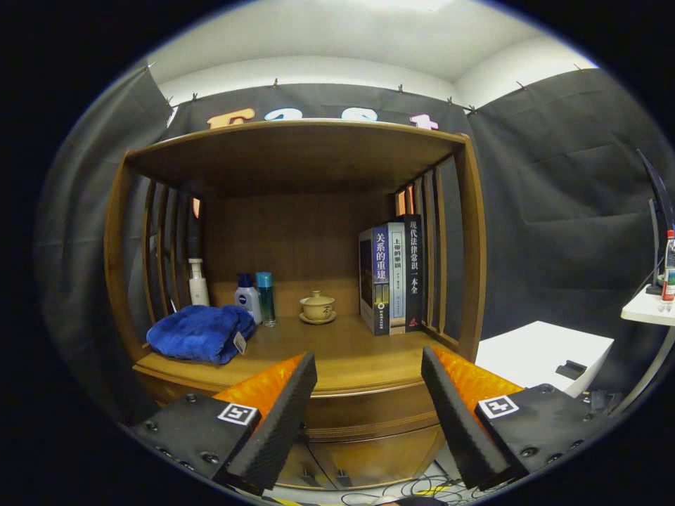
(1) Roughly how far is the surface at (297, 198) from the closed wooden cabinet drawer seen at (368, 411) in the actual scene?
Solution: approx 590mm
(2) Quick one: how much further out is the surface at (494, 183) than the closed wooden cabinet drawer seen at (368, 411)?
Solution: Something like 771mm.
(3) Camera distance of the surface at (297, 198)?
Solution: That's 622mm.
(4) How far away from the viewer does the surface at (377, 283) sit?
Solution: Depth: 439mm.
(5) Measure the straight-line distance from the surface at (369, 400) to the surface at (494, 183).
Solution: The distance is about 1343mm.
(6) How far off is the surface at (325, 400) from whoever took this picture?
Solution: 245mm or so.
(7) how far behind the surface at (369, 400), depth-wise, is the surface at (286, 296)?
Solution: The gap is 364mm.
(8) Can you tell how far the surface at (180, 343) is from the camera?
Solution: It's 288mm away.
